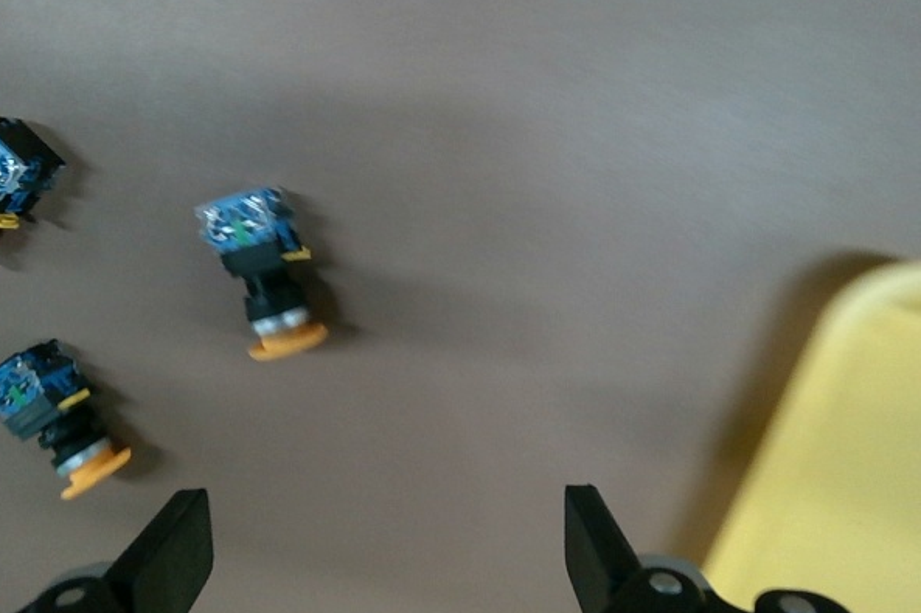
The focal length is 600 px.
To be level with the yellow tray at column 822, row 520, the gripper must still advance 12.8 centimetres.
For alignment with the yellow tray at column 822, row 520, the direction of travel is right.
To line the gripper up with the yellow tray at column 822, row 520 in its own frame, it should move 21.3 centimetres right and 7.9 centimetres down.
